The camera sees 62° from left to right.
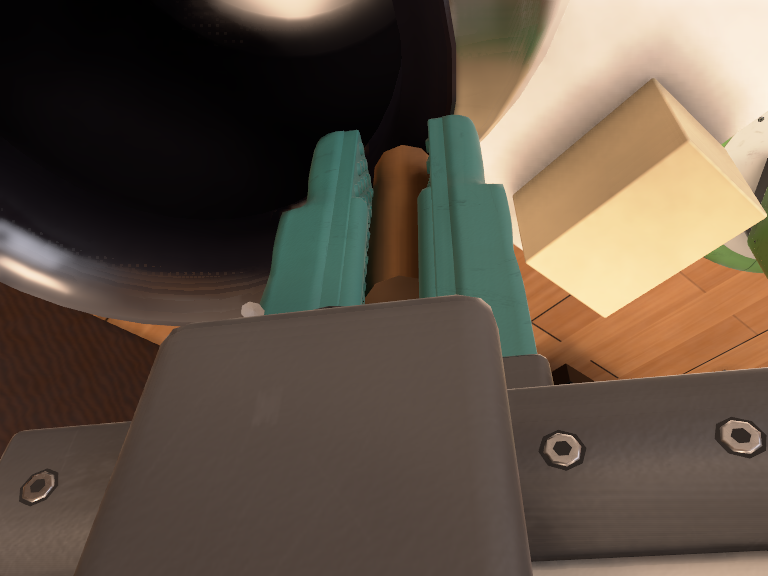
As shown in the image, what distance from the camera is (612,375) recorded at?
1925mm

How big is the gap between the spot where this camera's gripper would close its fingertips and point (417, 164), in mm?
4

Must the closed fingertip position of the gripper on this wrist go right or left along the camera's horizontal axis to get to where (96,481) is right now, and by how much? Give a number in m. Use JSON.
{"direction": "left", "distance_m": 0.038}

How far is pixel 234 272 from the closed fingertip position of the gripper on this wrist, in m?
0.08

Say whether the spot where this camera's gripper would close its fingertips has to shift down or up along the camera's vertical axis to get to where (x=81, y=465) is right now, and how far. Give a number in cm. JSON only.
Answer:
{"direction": "down", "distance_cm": 4.9}

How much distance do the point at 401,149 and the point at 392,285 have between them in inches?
1.89

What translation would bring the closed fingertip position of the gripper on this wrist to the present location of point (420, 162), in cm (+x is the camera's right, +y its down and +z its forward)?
(0.4, -0.3, -0.1)

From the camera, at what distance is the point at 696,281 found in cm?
164.1

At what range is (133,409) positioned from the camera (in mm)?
1710

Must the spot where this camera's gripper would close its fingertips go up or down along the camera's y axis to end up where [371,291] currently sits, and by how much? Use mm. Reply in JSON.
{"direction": "down", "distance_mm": 28}

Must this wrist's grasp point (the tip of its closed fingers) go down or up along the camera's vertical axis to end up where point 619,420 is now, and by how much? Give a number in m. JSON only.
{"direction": "down", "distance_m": 0.042}

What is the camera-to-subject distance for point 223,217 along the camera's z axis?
33.8cm

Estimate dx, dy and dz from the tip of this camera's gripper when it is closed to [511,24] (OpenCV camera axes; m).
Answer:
(0.038, -0.059, 0.056)

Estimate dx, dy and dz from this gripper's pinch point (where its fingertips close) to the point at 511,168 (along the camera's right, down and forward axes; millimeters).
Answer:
(93, -64, 333)

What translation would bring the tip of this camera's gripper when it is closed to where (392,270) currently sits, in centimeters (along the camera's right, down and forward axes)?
(-0.3, 2.4, -3.1)

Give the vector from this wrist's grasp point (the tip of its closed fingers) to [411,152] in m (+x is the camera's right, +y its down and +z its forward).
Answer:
(0.002, -0.006, 0.002)

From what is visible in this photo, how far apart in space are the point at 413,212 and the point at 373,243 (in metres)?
0.01

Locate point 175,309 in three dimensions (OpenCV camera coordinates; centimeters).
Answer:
(-7.0, 0.7, 21.5)

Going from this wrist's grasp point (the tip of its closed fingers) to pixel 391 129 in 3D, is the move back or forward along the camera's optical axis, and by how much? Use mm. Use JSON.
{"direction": "forward", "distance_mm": 28}
